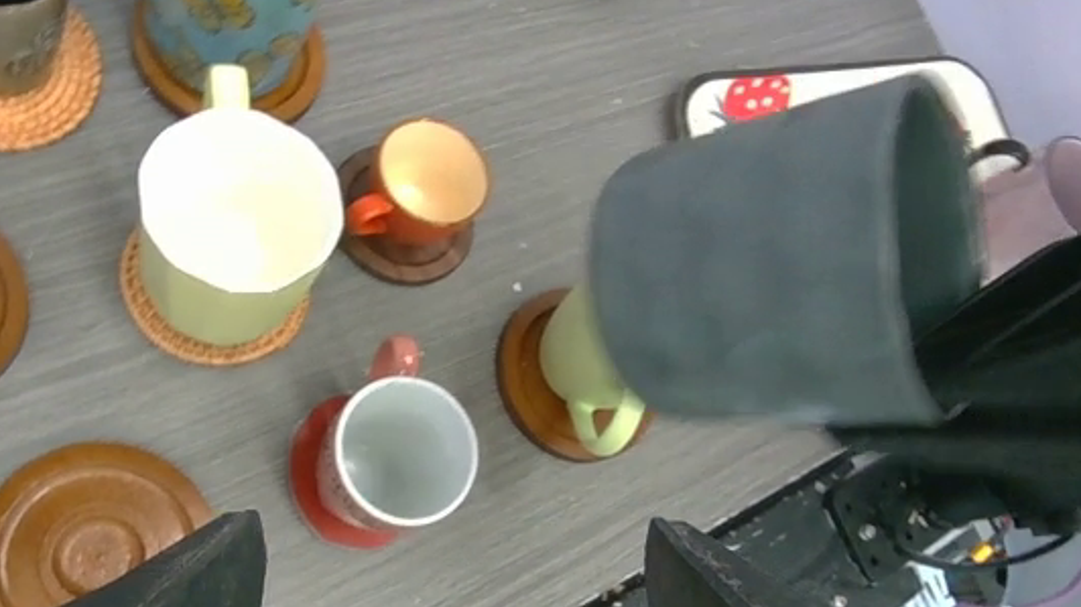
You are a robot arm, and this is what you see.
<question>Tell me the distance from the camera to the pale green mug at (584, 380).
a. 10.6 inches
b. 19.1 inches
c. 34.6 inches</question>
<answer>b</answer>
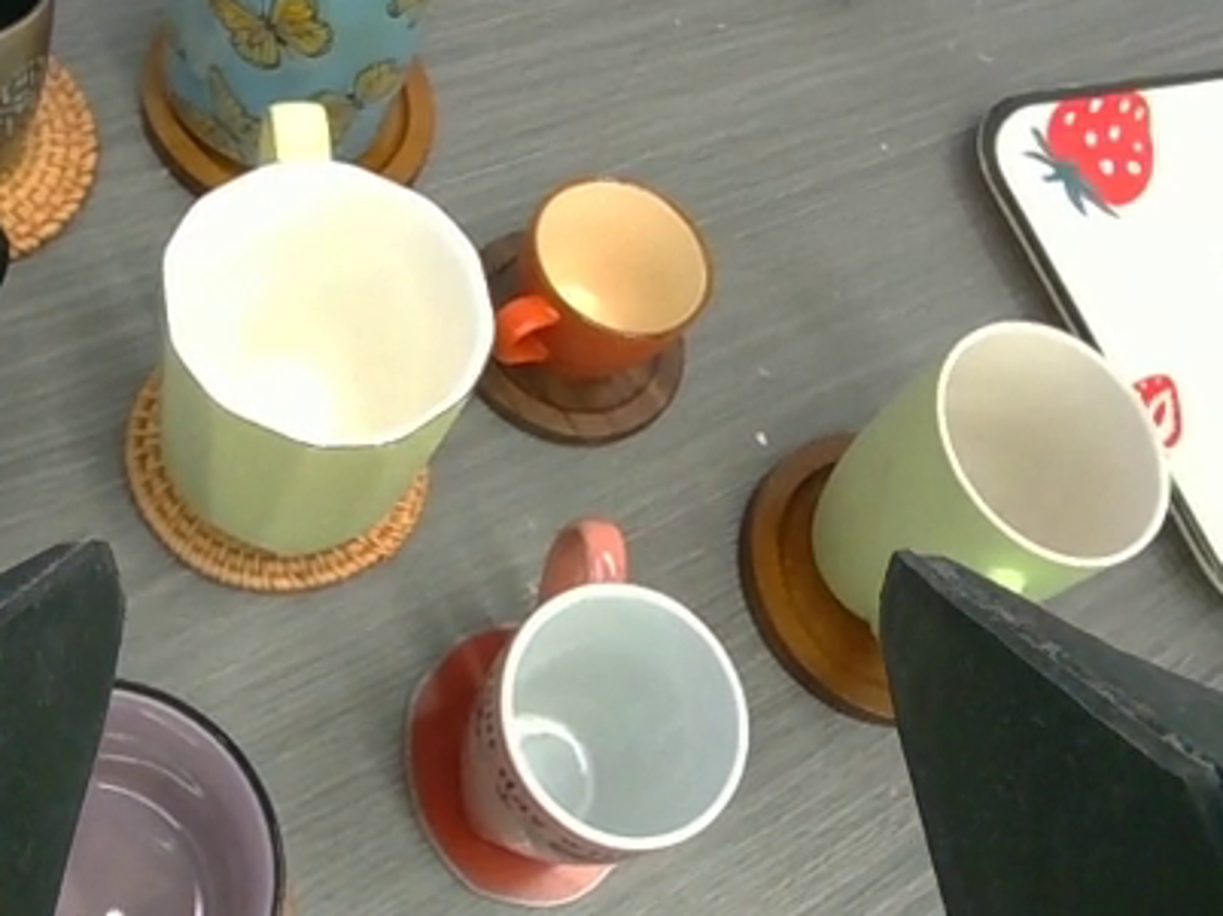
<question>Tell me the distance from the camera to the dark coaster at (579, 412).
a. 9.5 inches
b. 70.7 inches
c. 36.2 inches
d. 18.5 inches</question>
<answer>d</answer>
